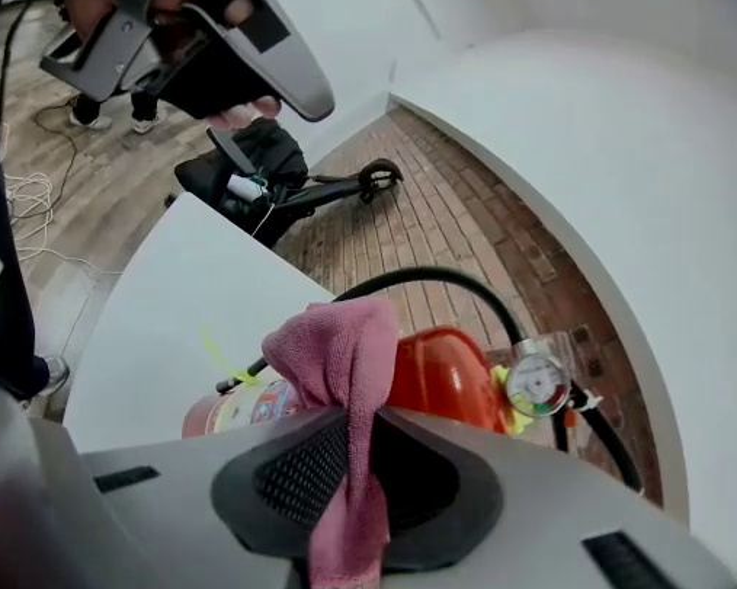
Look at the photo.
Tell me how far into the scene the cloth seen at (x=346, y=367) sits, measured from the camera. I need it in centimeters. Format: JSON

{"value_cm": 10.4}

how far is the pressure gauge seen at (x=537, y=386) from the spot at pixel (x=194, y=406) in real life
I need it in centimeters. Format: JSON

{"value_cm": 42.5}

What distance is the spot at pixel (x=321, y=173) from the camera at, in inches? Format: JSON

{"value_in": 68.9}

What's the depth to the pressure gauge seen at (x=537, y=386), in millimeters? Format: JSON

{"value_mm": 103}

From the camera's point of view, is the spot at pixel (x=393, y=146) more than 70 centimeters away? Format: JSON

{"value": true}

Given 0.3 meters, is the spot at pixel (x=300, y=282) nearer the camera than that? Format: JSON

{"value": false}

